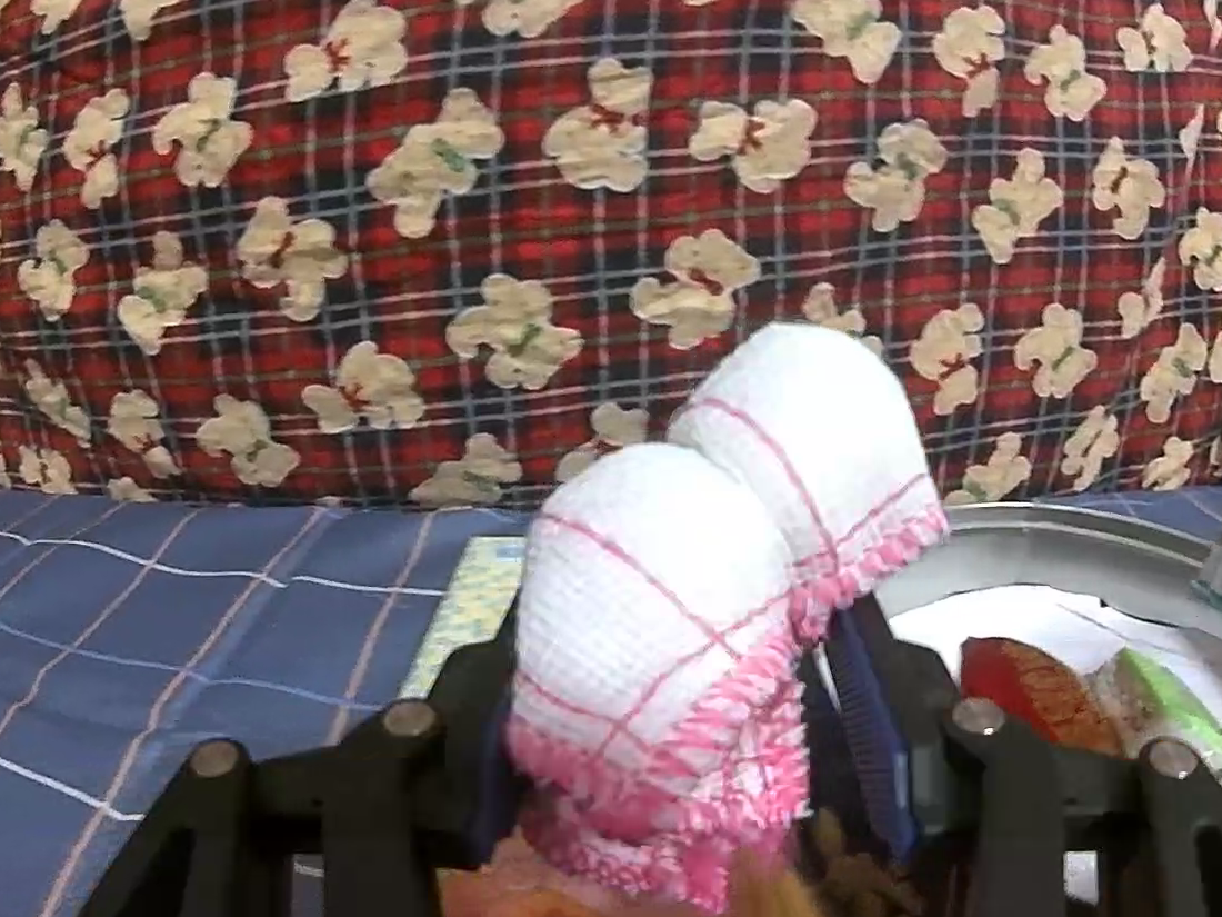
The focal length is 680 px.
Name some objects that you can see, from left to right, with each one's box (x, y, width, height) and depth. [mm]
1. green patterned book: [399, 537, 125, 161]; 260 mm
2. red snack packet: [960, 638, 162, 119]; 190 mm

